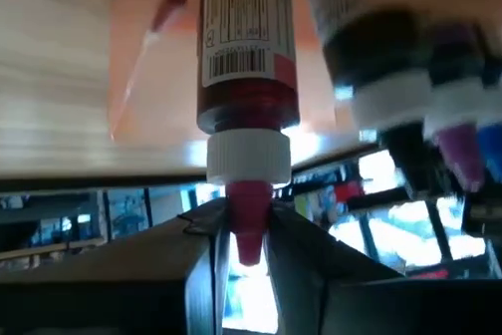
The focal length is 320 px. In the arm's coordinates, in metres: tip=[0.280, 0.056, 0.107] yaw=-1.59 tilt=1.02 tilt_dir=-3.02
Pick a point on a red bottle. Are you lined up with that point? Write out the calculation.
Red bottle: pixel (246, 66)
Spot straight below the gripper: above the image
Gap right in the image ≈ 0.008 m
Gap up in the image ≈ 0.018 m (measured in the arm's xy plane; from this camera angle, the point appears below the landing spot)
Image right, in the arm's axes = (cos(yaw), sin(yaw)) = (cos(-1.59), sin(-1.59)) = (-0.019, -1.000)
Image up, in the arm's axes = (-sin(yaw), cos(yaw)) = (1.000, -0.019)
Move = gap right × image right + gap up × image up = 0.008 × (-0.019, -1.000) + 0.018 × (1.000, -0.019) = (0.018, -0.008) m
Goal = tip + move = (0.280, 0.056) + (0.018, -0.008) = (0.298, 0.048) m
Length of the move = √(0.018² + (-0.008)²) = 0.01970 m
Lined up (within 0.02 m)? 0.01970 < 0.02, so yes
